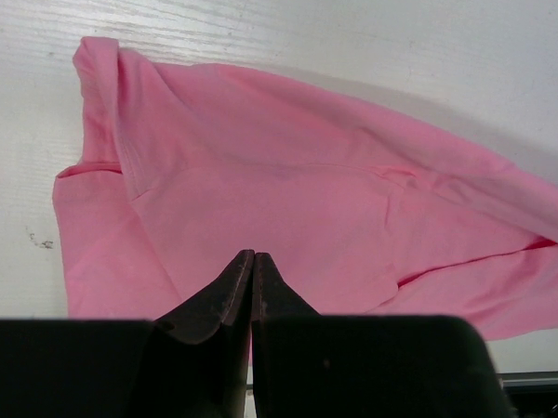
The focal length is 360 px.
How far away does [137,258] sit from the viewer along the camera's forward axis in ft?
0.885

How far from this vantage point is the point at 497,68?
29.1cm

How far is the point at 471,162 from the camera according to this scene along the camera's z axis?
11.59 inches

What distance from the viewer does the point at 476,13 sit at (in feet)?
0.895

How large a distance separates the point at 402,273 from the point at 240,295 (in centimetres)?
26.6

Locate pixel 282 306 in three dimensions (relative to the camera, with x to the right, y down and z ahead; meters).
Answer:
(0.001, 0.024, 0.088)

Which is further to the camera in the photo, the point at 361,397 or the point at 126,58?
the point at 126,58

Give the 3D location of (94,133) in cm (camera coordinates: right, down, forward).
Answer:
(-12.3, -5.0, 23.8)

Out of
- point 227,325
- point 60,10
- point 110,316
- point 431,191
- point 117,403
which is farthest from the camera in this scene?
point 431,191

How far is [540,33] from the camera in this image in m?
0.289

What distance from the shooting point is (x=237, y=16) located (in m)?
0.238

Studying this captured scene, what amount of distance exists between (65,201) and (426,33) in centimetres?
28.5

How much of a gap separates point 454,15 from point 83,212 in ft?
0.995

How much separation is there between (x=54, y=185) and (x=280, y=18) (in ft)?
0.625

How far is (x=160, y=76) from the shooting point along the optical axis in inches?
9.26

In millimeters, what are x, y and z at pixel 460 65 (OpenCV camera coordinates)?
(140, -110, 283)

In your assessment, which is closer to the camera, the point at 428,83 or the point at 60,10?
the point at 60,10

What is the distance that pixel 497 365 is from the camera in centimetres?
41.1

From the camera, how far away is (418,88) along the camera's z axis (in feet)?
0.924

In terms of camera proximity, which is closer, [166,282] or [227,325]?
[227,325]

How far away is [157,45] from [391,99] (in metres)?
0.171

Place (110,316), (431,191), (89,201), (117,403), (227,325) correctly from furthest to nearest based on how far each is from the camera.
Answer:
(431,191), (110,316), (89,201), (227,325), (117,403)

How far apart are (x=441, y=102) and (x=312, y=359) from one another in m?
0.302
